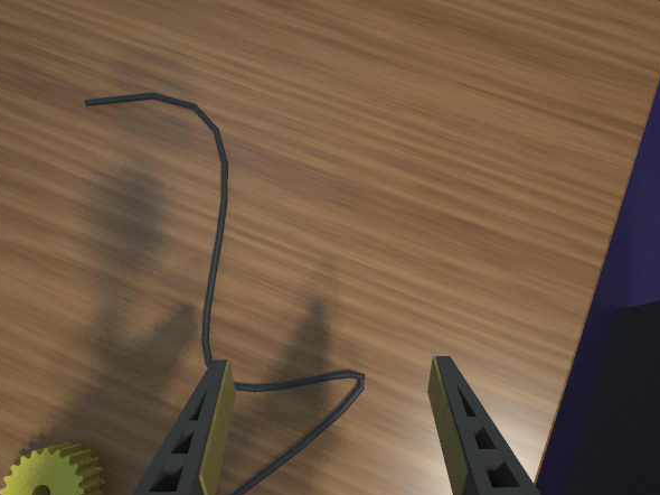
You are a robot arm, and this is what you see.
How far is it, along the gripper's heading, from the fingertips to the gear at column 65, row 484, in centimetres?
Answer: 2.8 centimetres.
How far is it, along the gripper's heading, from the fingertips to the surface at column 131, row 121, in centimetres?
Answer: 18.6 centimetres.
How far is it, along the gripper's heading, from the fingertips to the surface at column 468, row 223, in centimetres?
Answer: 13.1 centimetres.
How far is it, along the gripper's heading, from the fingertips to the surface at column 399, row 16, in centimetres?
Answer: 23.0 centimetres.
